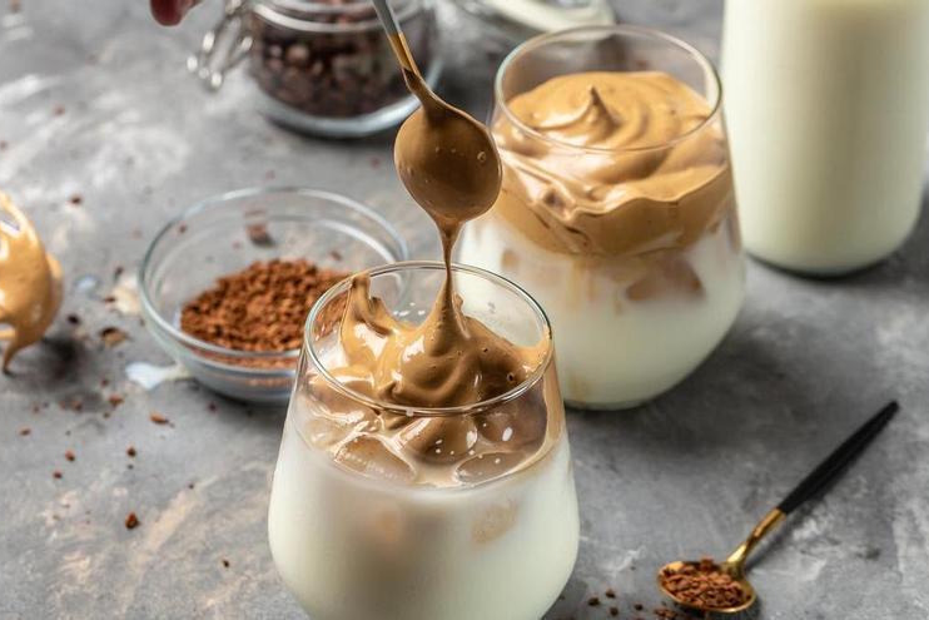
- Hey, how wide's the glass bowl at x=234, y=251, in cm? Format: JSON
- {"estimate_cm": 9}
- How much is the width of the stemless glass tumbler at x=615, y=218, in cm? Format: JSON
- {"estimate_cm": 9}
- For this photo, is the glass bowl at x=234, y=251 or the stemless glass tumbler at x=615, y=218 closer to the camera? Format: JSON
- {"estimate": "stemless glass tumbler"}
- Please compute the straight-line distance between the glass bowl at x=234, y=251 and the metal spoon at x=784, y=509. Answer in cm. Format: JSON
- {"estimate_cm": 23}
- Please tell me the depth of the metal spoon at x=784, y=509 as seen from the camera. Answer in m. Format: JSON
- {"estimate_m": 0.69}
